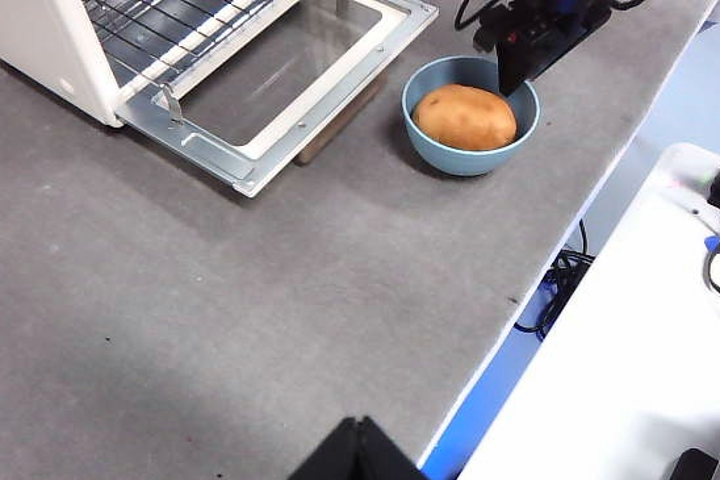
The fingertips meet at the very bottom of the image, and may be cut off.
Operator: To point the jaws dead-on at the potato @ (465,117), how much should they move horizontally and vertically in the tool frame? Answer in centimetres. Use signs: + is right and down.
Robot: (9.3, -5.1)
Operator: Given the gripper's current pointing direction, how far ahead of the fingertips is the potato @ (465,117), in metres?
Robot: 0.436
